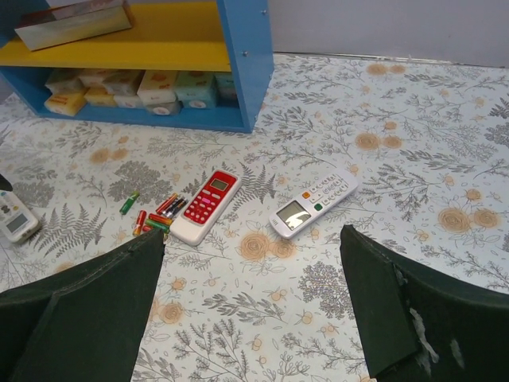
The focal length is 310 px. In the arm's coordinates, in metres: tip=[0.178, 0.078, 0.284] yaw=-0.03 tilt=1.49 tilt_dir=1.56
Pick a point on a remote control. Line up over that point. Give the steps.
Remote control: at (313, 202)
Spot straight below the gripper: (287, 341)
Gap right in the picture ≈ 0.048 m
Gap up in the picture ≈ 0.180 m
Picture right, in the arm's axes = (cos(yaw), sin(yaw)) = (cos(-0.03), sin(-0.03)) = (1.000, -0.030)
Picture up, in the arm's axes = (-sin(yaw), cos(yaw)) = (0.030, 1.000)
Move = gap right × picture right + gap up × picture up = 0.048 × (1.000, -0.030) + 0.180 × (0.030, 1.000) = (0.053, 0.179) m
New position = tip + move = (0.178, 0.078) + (0.053, 0.179) = (0.231, 0.257) m
Length of the move = √(0.053² + 0.179²) = 0.187 m
Lined up to begin with (within 0.02 m)? 0.187 ≥ 0.02, so no
